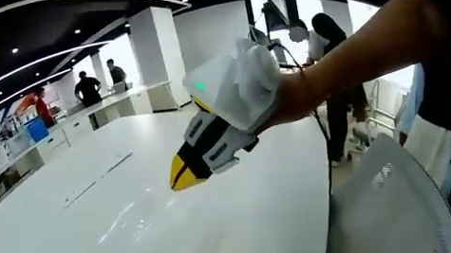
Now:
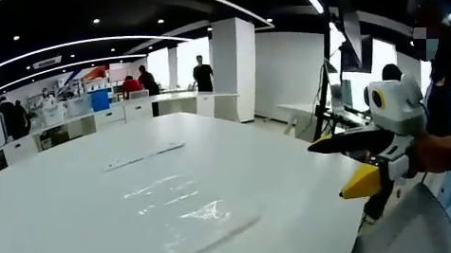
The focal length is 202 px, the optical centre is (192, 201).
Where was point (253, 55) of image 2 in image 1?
[175, 39]
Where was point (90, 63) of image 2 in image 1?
[19, 94]
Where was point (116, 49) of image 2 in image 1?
[40, 72]
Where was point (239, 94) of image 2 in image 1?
[170, 80]
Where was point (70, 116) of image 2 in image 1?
[15, 154]
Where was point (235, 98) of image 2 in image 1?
[168, 85]
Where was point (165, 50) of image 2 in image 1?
[88, 59]
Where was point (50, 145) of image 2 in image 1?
[5, 189]
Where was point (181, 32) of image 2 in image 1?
[100, 36]
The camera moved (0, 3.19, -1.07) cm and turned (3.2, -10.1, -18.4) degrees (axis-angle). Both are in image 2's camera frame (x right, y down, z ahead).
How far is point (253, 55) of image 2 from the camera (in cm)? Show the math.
Same point in image 1: (175, 39)
Lens distortion: too large to triangulate
Estimated depth ≈ 350.0 cm
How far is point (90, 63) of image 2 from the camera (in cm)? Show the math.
Same point in image 1: (19, 94)
Lens distortion: too large to triangulate
Estimated depth ≈ 490.9 cm
